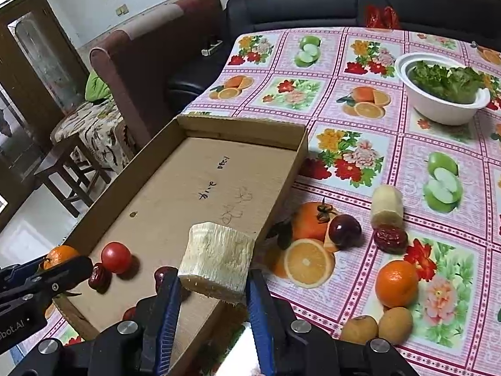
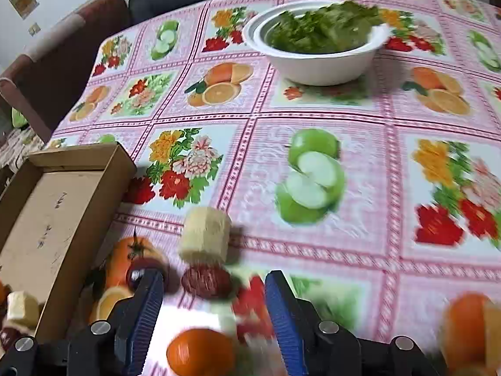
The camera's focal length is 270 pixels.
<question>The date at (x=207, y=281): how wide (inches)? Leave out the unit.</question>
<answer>0.9</answer>
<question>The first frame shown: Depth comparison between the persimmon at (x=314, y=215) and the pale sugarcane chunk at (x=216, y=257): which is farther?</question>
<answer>persimmon</answer>
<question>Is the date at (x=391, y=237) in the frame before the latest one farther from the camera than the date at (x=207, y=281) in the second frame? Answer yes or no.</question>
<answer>yes</answer>
